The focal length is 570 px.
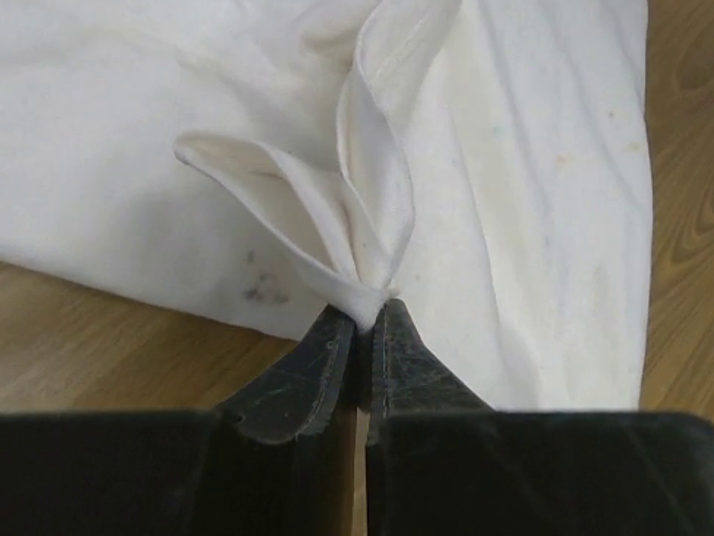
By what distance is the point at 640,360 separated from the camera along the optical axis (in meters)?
0.274

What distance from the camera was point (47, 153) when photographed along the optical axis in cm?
18.3

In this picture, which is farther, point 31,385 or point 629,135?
point 629,135

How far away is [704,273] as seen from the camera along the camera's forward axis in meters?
0.314

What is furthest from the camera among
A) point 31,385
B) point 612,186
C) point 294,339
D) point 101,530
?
point 612,186

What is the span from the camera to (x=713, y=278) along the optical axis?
31.7 cm

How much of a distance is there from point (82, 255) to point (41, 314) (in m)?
0.023

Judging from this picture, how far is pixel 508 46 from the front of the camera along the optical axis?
0.833 ft

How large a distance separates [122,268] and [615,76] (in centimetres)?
25.2

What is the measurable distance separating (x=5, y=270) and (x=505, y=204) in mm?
187

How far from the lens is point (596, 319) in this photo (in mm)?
263

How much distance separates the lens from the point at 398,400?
0.082 metres

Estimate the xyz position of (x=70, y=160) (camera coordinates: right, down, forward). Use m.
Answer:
(-0.091, -0.034, 0.186)

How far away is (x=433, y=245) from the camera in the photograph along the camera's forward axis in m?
0.220

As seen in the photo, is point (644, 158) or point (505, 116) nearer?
point (505, 116)

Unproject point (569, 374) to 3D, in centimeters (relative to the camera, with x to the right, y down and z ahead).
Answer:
(9.5, 4.7, 25.2)

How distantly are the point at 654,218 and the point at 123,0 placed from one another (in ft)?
0.896

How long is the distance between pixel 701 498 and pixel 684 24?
0.389 meters

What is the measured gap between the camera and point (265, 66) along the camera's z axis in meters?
0.211

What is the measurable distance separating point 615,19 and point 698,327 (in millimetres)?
175

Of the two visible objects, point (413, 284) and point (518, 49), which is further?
point (518, 49)

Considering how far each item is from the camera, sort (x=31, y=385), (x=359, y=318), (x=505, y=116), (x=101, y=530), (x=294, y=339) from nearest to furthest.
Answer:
(x=101, y=530), (x=359, y=318), (x=31, y=385), (x=294, y=339), (x=505, y=116)

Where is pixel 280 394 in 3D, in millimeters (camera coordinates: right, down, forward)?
(-11, 18, 85)
